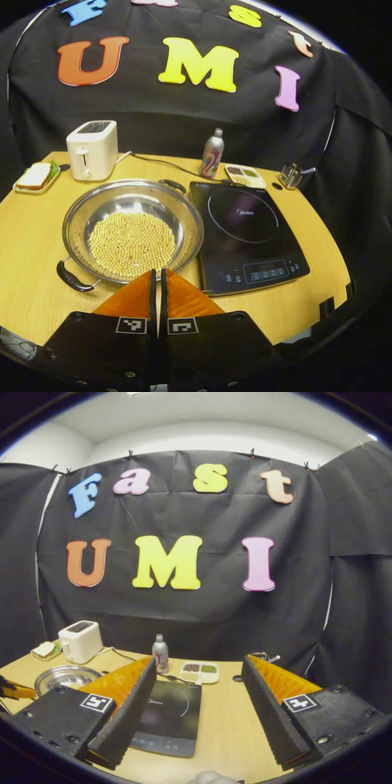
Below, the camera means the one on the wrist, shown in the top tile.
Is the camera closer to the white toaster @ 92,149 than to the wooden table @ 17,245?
nope

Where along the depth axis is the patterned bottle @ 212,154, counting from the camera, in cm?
52.3cm

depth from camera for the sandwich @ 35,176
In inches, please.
13.5in

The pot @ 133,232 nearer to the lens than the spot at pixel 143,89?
yep

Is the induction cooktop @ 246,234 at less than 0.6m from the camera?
yep

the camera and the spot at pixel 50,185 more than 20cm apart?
yep

